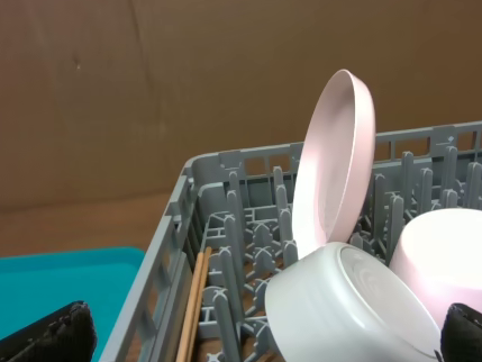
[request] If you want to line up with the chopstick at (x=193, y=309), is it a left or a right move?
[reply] left
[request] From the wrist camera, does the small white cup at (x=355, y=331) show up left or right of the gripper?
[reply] right
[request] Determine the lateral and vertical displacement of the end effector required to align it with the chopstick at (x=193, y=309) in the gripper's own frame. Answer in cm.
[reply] left: 6.7, down: 16.7
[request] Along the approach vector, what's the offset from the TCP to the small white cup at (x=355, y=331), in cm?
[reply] 6.0
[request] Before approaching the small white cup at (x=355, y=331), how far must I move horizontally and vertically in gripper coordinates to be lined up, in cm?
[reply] right: 4.3, down: 6.5
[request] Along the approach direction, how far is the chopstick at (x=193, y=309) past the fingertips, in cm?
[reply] 18.4
